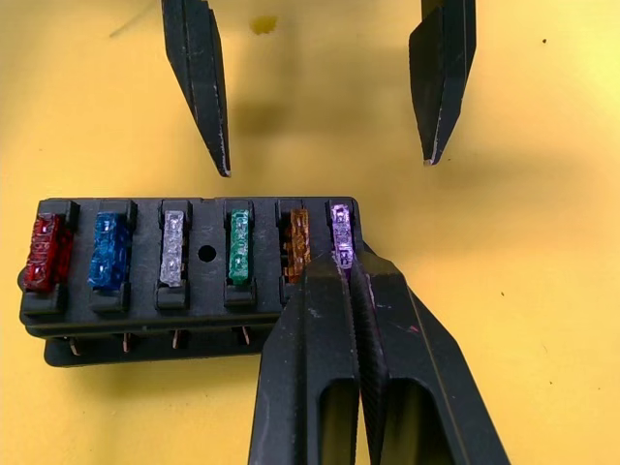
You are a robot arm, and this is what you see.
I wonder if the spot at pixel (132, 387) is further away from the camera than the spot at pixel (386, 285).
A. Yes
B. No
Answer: A.
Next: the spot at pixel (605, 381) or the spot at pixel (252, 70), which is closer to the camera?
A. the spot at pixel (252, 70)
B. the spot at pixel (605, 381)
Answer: B.
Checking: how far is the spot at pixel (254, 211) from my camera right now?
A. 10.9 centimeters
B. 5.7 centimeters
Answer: A.
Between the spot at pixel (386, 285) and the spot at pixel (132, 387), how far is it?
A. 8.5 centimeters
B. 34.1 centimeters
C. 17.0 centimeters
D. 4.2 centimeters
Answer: A.
